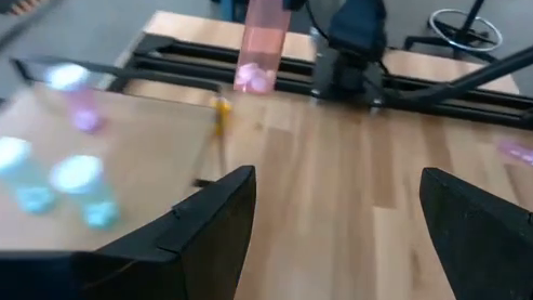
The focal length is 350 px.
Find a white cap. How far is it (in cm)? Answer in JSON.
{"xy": [77, 172], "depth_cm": 23.1}
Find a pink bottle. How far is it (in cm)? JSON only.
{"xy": [67, 76], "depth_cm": 28.8}
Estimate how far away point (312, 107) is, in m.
0.60
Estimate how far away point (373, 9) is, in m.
0.53
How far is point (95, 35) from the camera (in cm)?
190.6
